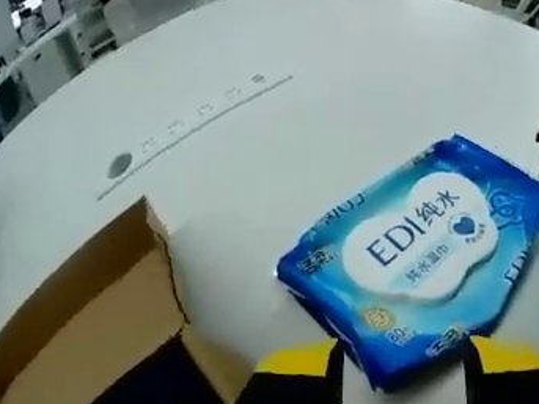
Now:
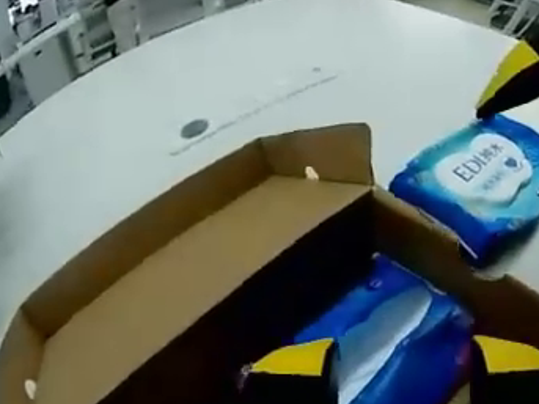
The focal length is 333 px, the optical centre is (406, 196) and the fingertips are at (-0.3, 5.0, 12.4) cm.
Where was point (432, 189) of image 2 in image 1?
[332, 280]
